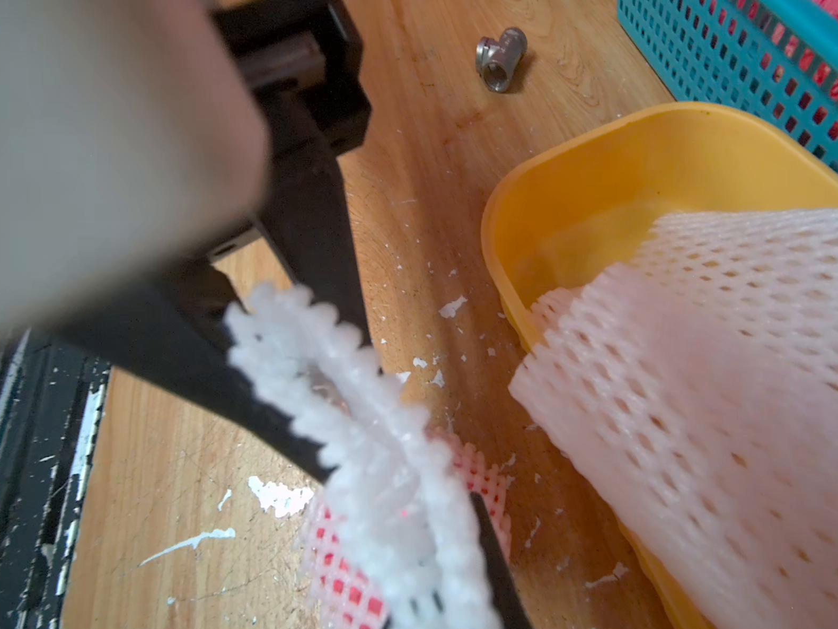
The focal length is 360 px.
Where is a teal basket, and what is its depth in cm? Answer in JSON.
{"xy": [716, 47], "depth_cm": 26.3}
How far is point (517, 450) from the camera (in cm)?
19.0
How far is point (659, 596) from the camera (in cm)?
15.3
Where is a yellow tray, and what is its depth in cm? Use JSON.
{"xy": [691, 155], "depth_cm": 22.6}
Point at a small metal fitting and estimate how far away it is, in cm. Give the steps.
Location: (497, 56)
Endpoints: (485, 83), (511, 27)
Apparent size = √((511 - 485)² + (83 - 27)²) = 62 px
Physical size ≈ 6.1 cm
Depth = focal length × physical size / apparent size = 360 × 6.1 / 62 = 35.4 cm
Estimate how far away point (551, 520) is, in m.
0.174
